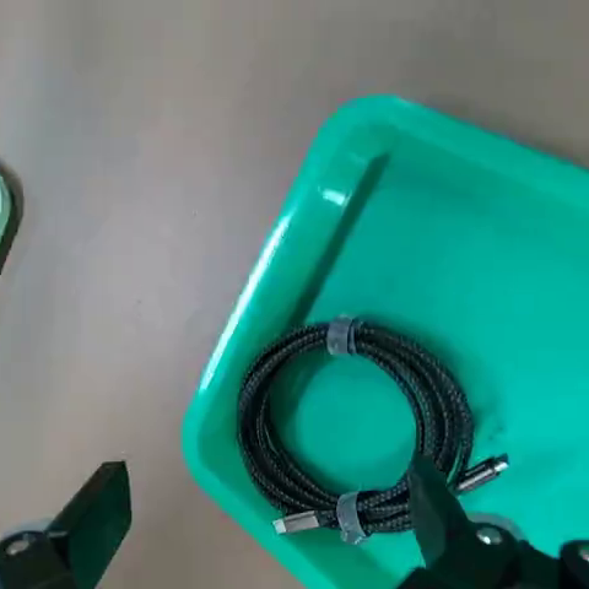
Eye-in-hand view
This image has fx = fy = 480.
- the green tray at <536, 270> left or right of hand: Right
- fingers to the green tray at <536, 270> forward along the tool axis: 9.7 cm
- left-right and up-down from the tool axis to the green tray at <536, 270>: Right: 13.1 cm; up: 5.7 cm
